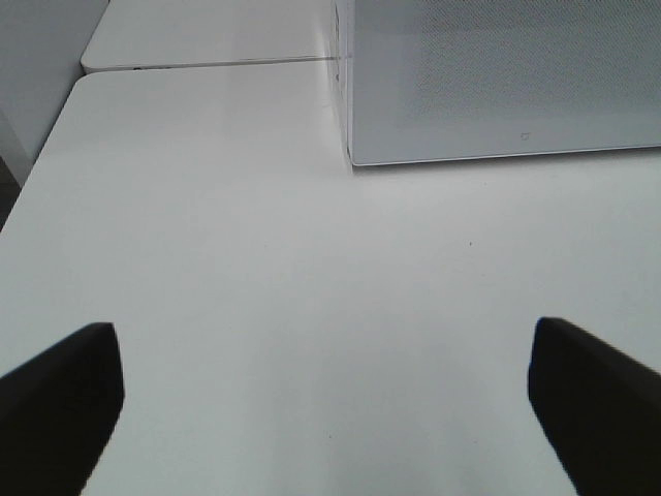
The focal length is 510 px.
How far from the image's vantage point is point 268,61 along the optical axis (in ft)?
2.24

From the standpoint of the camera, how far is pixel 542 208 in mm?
485

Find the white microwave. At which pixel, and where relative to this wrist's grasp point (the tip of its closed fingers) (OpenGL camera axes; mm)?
(496, 84), offset (149, 158, -336)

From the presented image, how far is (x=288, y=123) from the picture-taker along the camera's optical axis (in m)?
0.59

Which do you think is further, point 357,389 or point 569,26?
point 569,26

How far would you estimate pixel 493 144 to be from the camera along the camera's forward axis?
0.51m

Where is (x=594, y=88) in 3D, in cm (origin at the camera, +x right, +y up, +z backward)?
(24.2, 12.5, -46.8)

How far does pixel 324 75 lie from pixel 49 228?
36.7 cm

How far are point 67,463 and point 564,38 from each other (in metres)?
0.46

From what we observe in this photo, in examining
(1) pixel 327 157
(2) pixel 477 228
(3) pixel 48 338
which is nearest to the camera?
(3) pixel 48 338

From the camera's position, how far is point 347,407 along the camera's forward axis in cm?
36.6

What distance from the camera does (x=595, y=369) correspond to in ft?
0.32

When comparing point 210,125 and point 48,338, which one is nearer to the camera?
point 48,338

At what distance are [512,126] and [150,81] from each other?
45.0 centimetres

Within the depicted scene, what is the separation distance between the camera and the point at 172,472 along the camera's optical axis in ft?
1.12

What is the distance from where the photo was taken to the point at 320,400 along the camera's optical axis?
0.37m

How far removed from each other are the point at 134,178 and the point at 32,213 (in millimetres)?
101

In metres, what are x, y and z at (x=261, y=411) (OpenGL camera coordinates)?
(-0.048, -0.133, -0.366)
